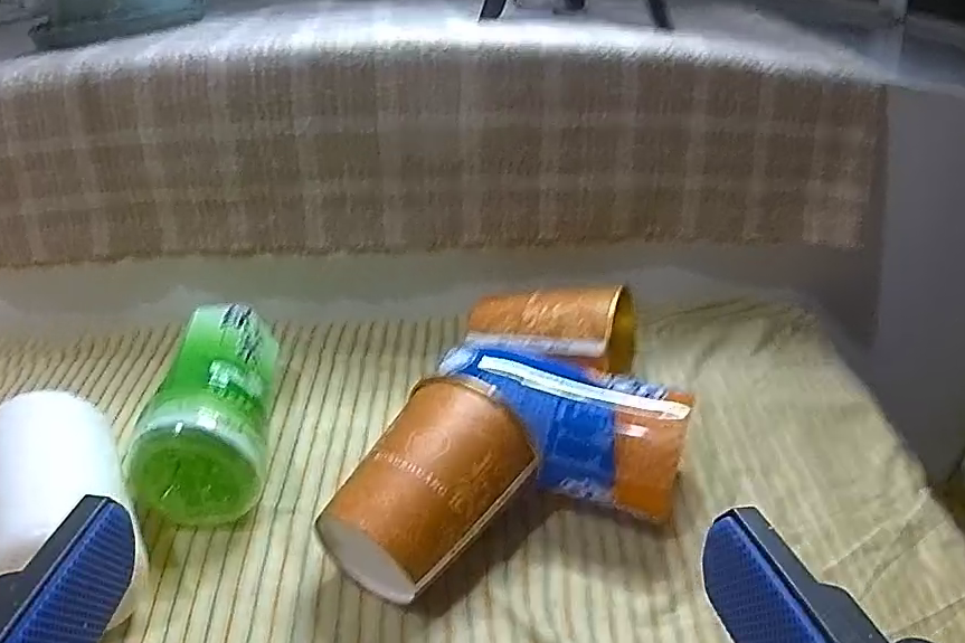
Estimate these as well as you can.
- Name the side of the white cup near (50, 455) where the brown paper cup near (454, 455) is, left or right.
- right
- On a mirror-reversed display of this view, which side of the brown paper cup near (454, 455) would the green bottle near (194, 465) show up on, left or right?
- right
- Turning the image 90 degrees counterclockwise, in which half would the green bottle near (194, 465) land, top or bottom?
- bottom
